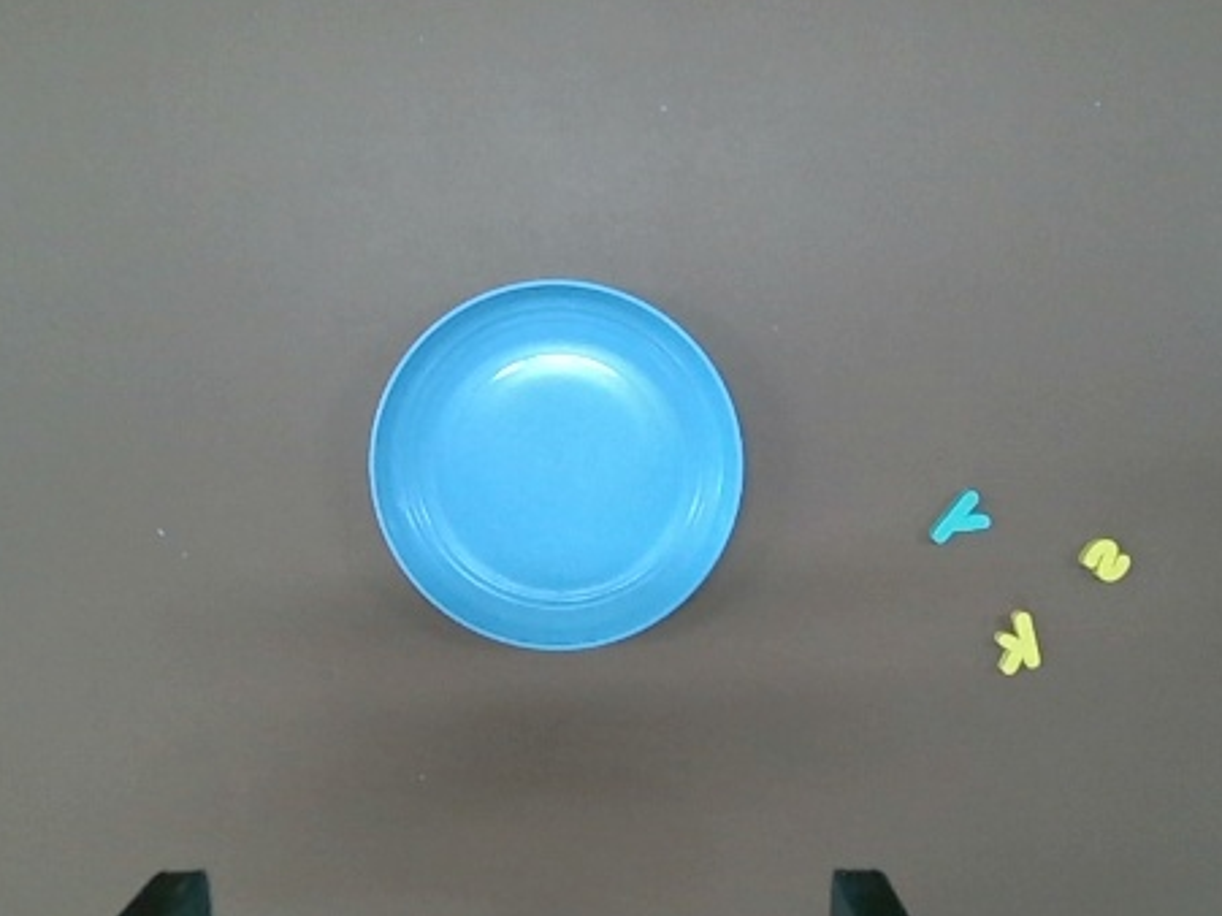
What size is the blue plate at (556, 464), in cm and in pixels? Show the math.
True size ≈ 19.8 cm
Edges: (369, 464), (743, 464)
Size in pixels = 743 - 369 = 374 px
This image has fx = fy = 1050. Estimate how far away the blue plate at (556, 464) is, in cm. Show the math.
Depth = focal length × true size / size in pixels = 1050 × 19.8 / 374 = 55.6 cm
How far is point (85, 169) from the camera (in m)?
0.560
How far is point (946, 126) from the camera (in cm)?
55.7
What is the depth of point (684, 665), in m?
0.597
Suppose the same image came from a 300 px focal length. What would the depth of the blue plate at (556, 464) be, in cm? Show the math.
Depth = focal length × true size / size in pixels = 300 × 19.8 / 374 = 15.9 cm
